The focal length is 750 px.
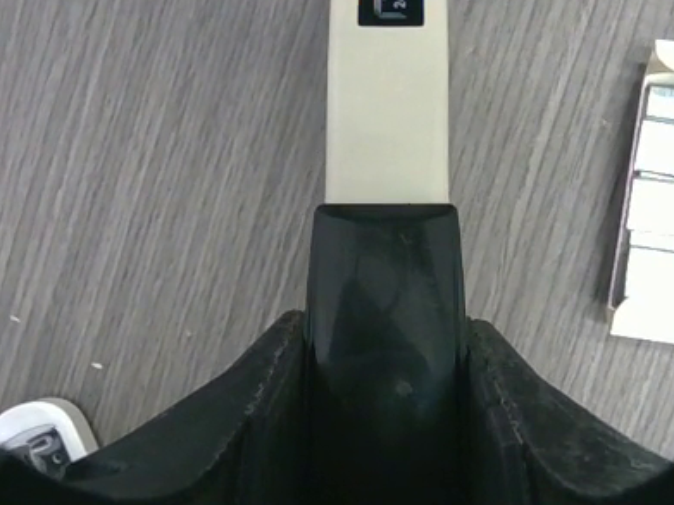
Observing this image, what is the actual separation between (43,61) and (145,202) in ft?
0.159

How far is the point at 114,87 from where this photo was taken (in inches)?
8.03

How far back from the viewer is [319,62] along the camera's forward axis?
19.1 cm

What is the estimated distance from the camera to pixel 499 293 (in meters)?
0.183

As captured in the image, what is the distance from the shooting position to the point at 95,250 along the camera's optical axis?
0.207m

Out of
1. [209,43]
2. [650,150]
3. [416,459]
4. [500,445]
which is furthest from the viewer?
[209,43]

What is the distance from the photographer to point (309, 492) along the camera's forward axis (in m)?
0.122

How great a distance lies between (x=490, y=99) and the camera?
18.2cm

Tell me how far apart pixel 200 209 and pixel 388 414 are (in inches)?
3.85

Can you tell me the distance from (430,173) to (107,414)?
0.391ft

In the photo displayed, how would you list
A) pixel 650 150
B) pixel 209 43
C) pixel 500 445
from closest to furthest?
1. pixel 500 445
2. pixel 650 150
3. pixel 209 43

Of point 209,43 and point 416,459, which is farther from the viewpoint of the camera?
point 209,43

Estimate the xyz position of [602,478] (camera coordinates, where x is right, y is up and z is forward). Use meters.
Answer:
(0.025, -0.021, 0.067)

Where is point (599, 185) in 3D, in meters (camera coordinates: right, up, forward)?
(0.064, 0.016, 0.177)

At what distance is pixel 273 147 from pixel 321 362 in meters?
0.083

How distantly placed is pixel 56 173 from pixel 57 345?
47 mm

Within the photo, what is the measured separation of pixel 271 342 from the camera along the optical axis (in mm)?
128

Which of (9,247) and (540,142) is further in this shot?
(9,247)

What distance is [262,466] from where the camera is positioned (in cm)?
9.7

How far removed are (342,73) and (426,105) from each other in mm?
19

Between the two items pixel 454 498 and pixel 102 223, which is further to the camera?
pixel 102 223

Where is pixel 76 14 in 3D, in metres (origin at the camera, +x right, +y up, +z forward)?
(-0.070, 0.064, 0.206)

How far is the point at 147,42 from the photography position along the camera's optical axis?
20.1 centimetres
